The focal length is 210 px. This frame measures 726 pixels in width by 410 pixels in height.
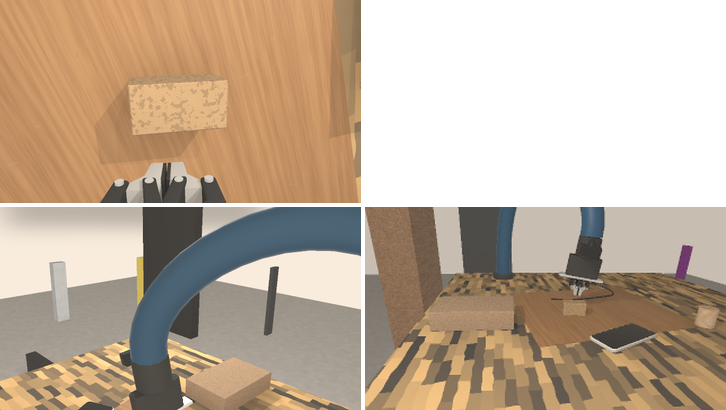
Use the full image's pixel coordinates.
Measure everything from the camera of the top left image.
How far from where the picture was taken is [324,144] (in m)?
0.202

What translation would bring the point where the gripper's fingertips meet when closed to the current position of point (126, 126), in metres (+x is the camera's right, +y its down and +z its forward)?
(-0.034, -0.029, 0.034)

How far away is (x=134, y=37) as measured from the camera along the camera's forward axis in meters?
0.153

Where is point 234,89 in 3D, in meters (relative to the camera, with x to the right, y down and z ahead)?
(0.044, -0.009, 0.175)

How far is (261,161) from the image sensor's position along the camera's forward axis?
0.643ft

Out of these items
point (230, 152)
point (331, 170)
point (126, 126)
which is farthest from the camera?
point (331, 170)

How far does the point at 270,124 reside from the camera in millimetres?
188

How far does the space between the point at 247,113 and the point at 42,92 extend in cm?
15.9

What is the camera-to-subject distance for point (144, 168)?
18.0cm

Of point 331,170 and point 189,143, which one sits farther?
point 331,170

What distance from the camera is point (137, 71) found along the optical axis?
0.159 m

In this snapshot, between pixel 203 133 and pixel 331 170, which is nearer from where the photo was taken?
pixel 203 133

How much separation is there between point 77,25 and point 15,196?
0.141m

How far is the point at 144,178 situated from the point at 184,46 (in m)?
0.097

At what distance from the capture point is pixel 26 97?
0.152 metres

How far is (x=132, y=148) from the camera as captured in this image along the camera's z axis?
17.4 cm

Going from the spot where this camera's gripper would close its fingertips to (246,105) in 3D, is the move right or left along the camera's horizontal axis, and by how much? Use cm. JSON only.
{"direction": "right", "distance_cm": 6.3}

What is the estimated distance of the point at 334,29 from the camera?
175 millimetres

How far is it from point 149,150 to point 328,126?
0.164m

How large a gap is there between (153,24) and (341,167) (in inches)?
8.79

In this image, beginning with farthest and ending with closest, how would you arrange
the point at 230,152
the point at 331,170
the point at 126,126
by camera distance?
the point at 331,170
the point at 230,152
the point at 126,126

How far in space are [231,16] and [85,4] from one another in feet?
0.336

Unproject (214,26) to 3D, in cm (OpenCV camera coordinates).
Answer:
(2.5, -5.6, 16.0)

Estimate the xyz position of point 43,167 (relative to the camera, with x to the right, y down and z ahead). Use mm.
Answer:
(-106, 51, 166)

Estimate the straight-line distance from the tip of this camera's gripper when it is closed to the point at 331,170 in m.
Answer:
0.175
